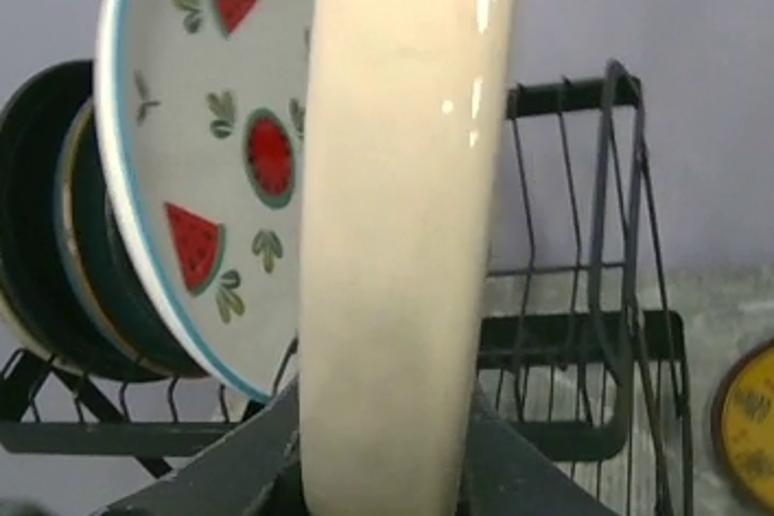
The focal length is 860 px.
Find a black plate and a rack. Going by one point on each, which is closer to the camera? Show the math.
Black plate: pixel (25, 143), depth ≈ 34.3 cm
Rack: pixel (613, 366), depth ≈ 28.2 cm
Compare the depths: 28.2 < 34.3
Closer: rack
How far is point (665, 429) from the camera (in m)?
0.54
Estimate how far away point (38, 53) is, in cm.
52.9
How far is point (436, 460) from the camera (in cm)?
8.5
